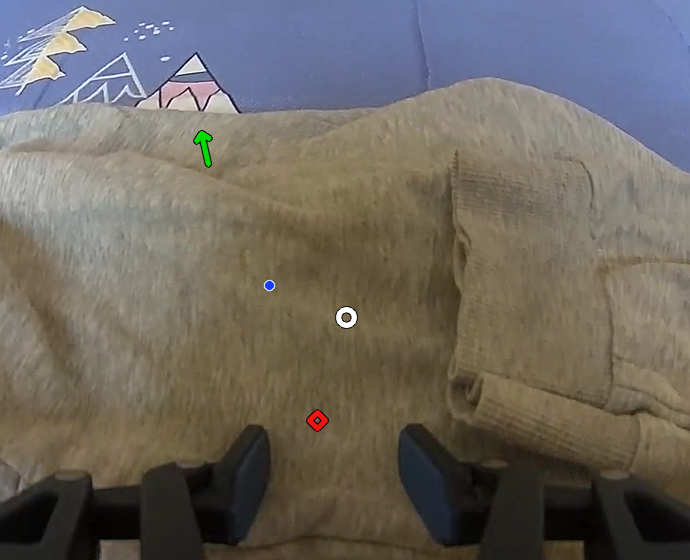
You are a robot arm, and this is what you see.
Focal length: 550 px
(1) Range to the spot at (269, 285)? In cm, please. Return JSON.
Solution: {"value_cm": 16.9}
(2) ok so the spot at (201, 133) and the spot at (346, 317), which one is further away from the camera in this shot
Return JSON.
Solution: {"value": "spot at (201, 133)"}
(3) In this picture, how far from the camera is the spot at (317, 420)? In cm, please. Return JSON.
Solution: {"value_cm": 15.2}
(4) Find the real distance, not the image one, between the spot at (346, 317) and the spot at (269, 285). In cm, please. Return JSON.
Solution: {"value_cm": 2.6}
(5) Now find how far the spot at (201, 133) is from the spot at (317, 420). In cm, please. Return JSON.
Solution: {"value_cm": 14.6}
